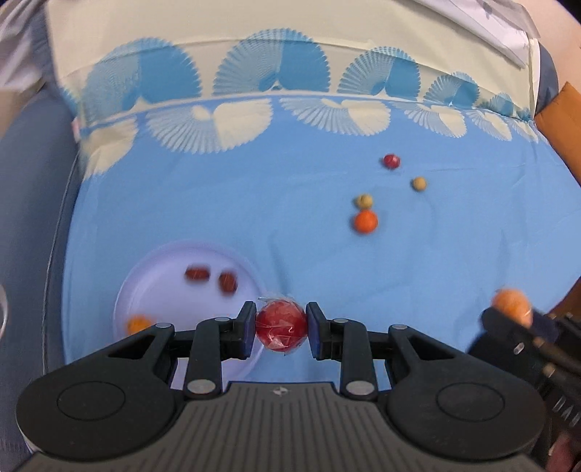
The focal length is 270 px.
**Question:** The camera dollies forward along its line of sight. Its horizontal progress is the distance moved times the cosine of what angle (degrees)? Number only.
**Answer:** 59

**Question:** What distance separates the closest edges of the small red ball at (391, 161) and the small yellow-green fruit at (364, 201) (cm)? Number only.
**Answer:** 11.0

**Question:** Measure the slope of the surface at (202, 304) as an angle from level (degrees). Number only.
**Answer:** 2

